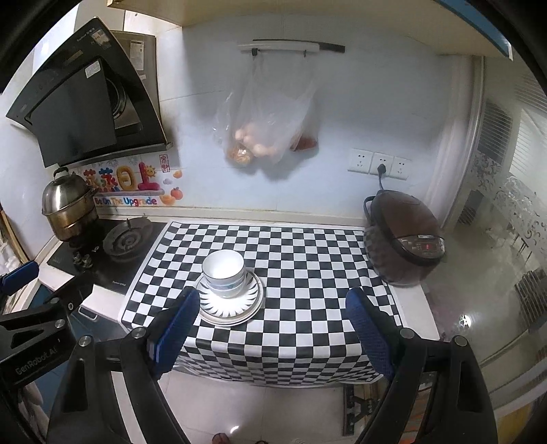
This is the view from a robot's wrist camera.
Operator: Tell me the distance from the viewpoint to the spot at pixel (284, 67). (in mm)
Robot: around 547 millimetres
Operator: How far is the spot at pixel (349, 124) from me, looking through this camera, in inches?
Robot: around 26.1 inches
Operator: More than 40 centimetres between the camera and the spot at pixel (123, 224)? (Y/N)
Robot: Y
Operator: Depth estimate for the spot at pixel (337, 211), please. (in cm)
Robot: around 89.4 centimetres
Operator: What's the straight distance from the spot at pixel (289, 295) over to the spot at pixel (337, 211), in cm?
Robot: around 44.7 centimetres
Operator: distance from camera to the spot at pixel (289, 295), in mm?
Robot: around 641 millimetres
